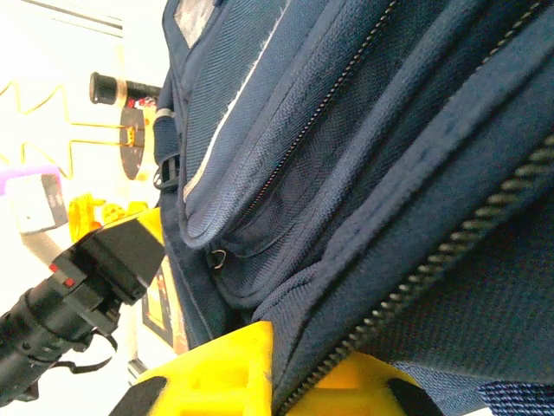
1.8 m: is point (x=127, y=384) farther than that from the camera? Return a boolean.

False

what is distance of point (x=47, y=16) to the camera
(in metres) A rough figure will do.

0.66

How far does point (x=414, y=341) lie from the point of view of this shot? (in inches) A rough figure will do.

3

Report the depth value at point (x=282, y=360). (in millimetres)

69

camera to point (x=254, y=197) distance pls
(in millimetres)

133

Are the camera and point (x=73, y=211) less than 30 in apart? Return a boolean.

True

